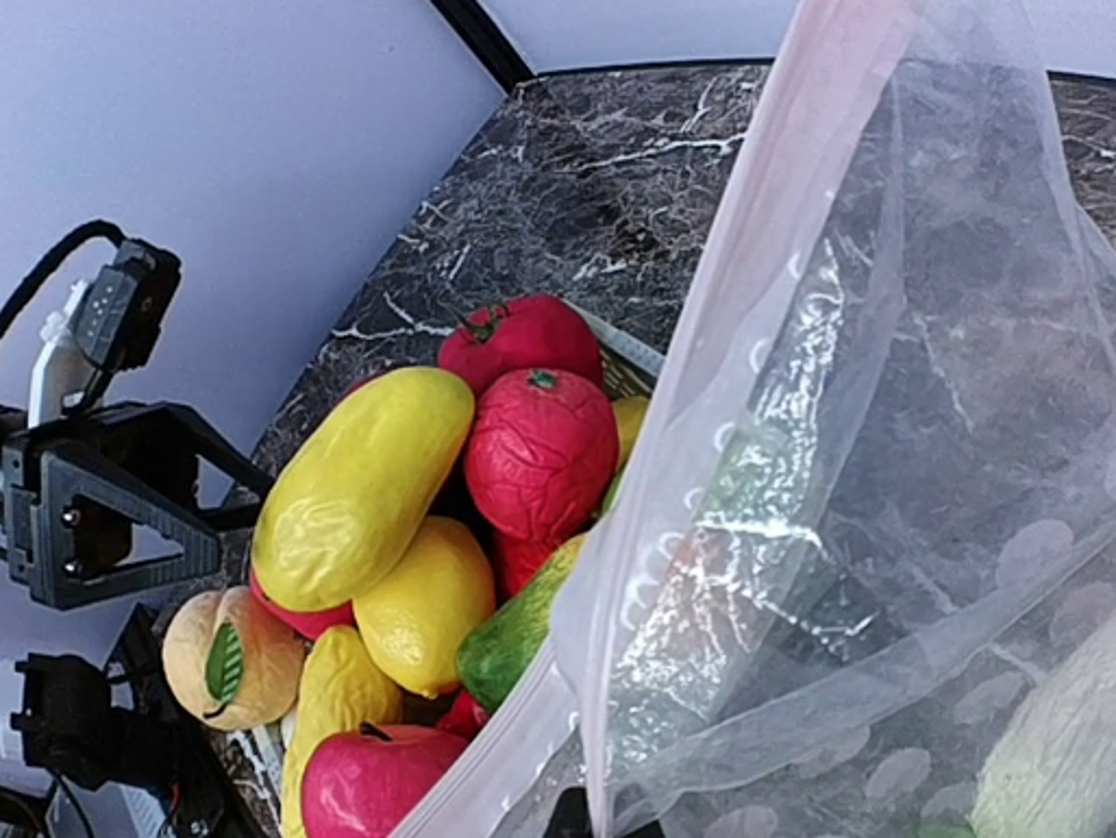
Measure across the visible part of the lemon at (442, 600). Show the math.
Physical size ≈ 6.6 cm
Edges: (380, 669), (483, 556)
Size in the image = √((483 − 380)² + (669 − 556)²) = 153 px
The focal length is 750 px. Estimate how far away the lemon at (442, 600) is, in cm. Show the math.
Depth = focal length × physical size ÷ size in the image = 750 × 6.6 ÷ 153 = 32.4 cm
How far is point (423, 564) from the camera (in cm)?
30.1
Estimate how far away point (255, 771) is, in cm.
46.5
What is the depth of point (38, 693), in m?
0.40
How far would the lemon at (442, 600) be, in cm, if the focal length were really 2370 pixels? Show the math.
Depth = focal length × physical size ÷ size in the image = 2370 × 6.6 ÷ 153 = 102.2 cm
